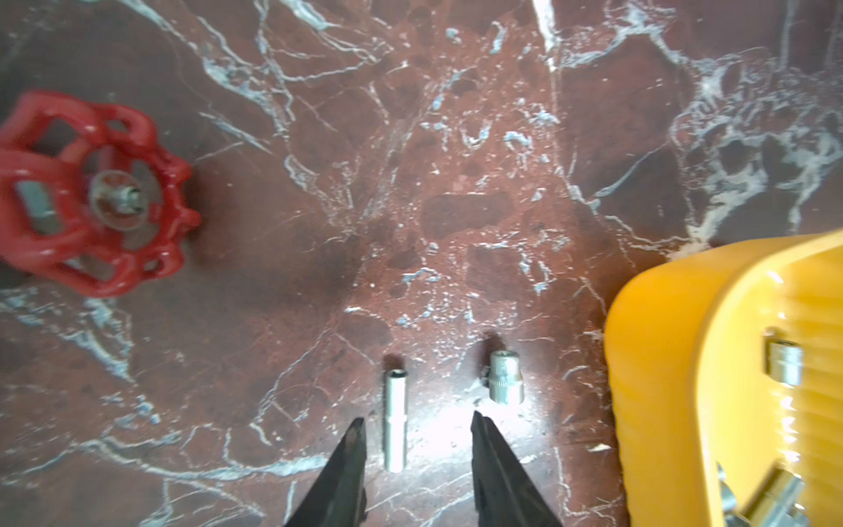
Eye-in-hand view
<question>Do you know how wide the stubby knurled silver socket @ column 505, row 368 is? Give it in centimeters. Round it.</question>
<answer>2cm</answer>
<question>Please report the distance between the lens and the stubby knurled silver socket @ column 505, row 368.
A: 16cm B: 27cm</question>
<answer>A</answer>
